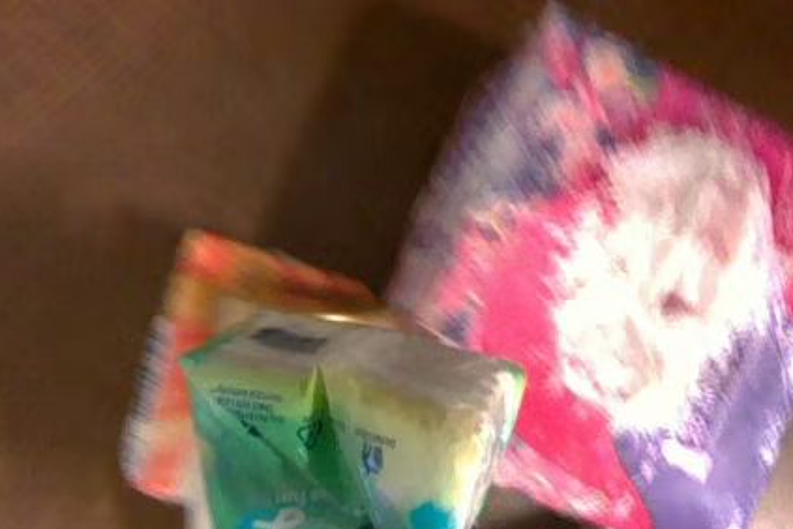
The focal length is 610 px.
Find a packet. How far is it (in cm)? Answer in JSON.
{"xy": [623, 254], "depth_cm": 16.0}
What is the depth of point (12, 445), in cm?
18.4
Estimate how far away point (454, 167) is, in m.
0.169
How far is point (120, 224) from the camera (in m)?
0.193
